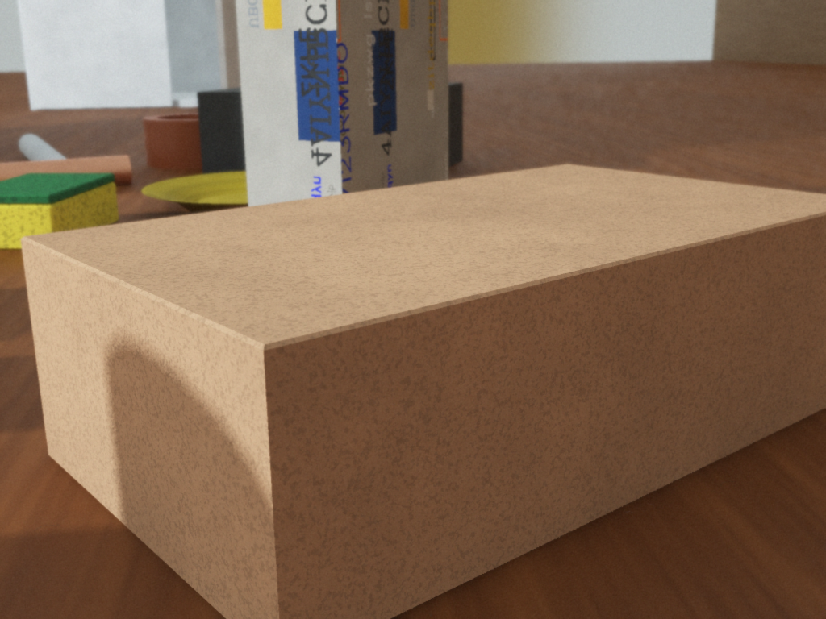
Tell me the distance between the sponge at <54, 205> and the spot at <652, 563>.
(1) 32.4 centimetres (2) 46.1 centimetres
(2)
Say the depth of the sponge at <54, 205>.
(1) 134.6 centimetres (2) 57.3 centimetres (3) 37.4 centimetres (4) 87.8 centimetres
(2)
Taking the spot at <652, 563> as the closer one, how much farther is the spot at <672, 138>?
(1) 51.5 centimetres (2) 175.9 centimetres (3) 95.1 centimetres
(3)
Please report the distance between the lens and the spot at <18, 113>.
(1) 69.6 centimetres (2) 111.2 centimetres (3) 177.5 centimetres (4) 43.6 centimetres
(3)
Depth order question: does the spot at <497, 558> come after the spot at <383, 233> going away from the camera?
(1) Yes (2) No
(2)
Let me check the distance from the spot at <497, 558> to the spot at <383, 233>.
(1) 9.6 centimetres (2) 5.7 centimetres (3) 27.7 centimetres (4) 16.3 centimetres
(1)
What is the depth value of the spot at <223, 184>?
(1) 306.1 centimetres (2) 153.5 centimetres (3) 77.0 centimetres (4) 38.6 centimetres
(3)
